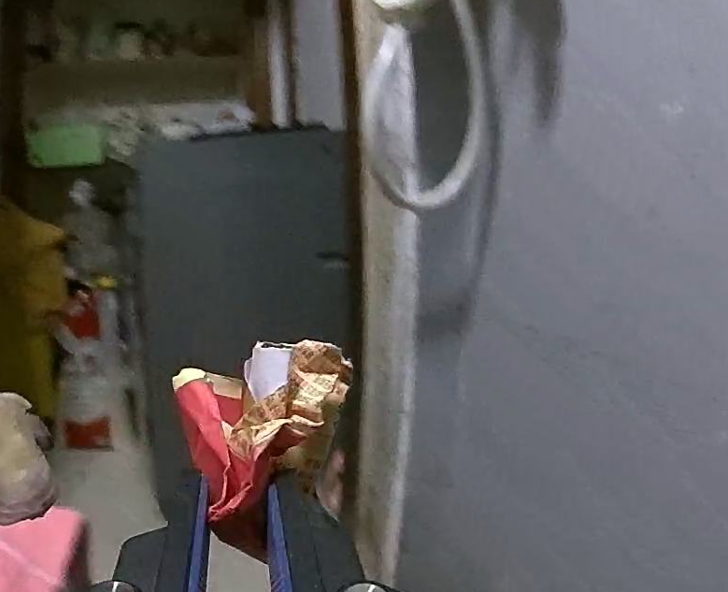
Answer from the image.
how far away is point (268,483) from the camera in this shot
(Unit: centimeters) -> 11.1 centimeters
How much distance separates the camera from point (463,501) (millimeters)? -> 889 millimeters
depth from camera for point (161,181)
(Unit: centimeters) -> 103.5 centimeters
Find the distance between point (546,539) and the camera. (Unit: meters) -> 0.684 meters
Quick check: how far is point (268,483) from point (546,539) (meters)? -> 0.689 meters
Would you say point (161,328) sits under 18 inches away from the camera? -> no
